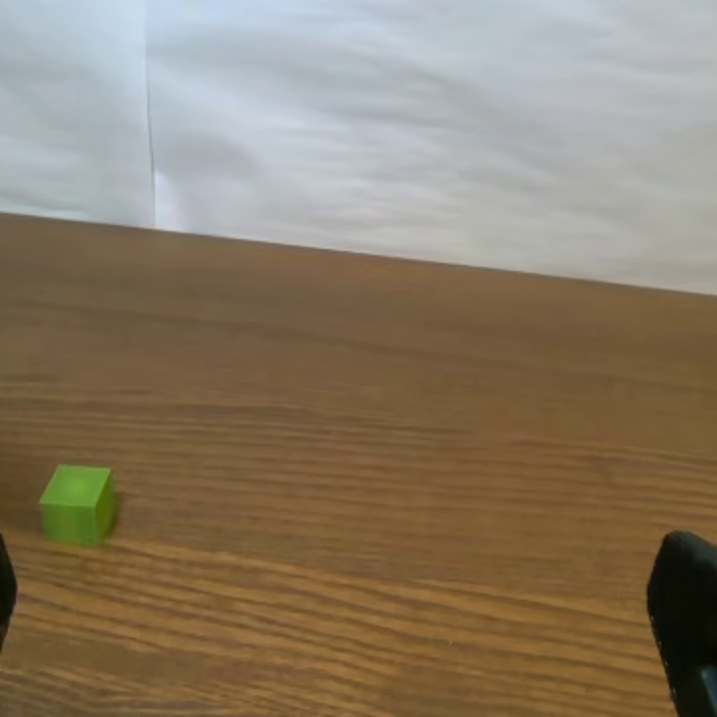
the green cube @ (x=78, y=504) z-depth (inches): 12.0
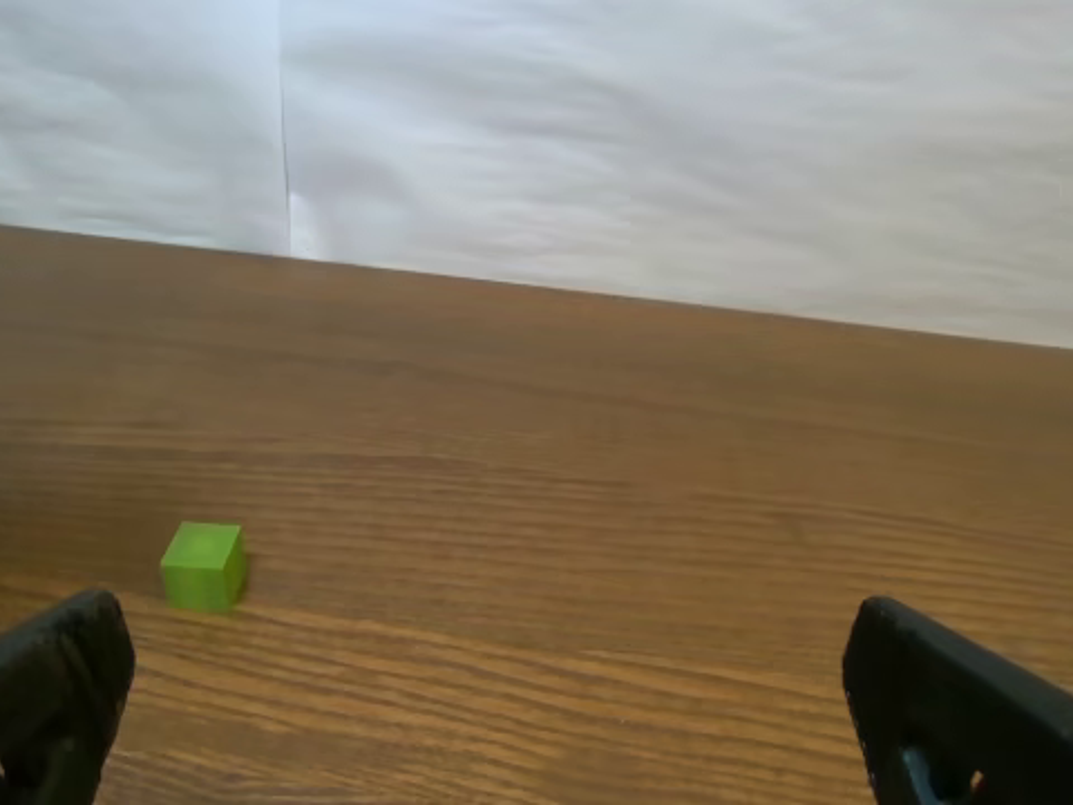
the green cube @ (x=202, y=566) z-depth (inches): 12.0
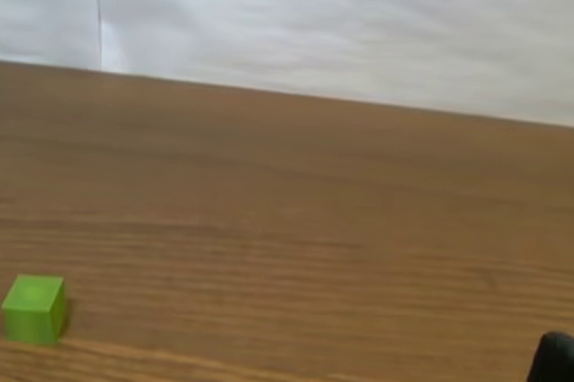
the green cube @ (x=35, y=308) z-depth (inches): 12.0
